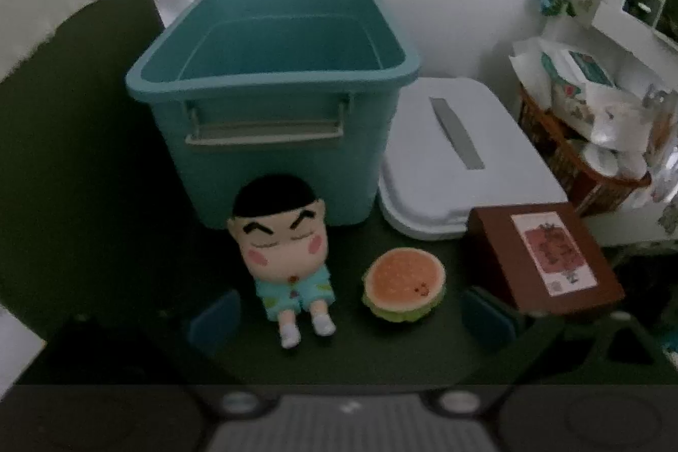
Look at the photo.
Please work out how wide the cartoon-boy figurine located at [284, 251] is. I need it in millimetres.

Around 53 millimetres, I'd say.

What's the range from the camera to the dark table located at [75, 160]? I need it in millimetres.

Approximately 210 millimetres.

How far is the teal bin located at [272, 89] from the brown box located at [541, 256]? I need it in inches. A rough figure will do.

9 inches

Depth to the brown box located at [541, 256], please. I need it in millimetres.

It's about 254 millimetres away.

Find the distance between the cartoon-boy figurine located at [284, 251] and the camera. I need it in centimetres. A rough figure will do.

The depth is 22 centimetres.

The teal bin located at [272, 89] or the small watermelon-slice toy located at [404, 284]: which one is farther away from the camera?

Farther: the small watermelon-slice toy

